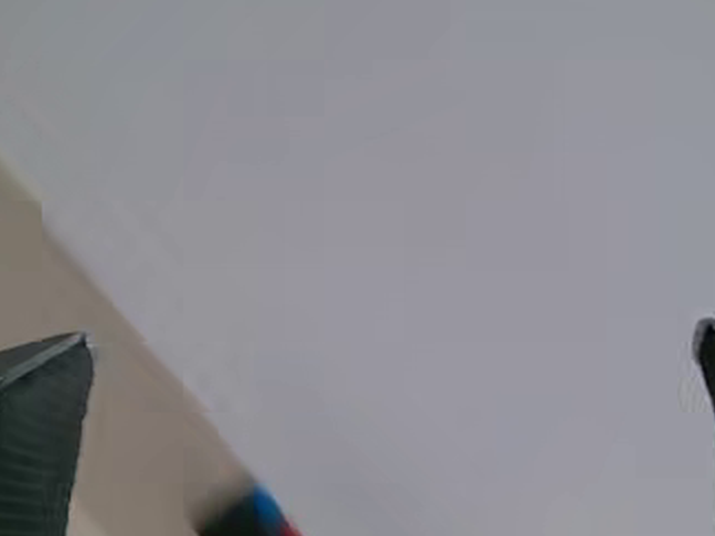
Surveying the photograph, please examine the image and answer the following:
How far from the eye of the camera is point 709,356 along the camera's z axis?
0.102 m

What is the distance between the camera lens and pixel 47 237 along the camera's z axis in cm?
71.6

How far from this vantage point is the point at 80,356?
98 mm

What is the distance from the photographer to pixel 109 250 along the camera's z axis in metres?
0.703

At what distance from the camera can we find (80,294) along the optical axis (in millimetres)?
707

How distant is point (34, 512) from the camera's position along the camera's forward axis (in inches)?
3.17

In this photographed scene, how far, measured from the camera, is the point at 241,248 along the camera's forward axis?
67.8 cm

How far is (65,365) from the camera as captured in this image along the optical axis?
9.2 centimetres
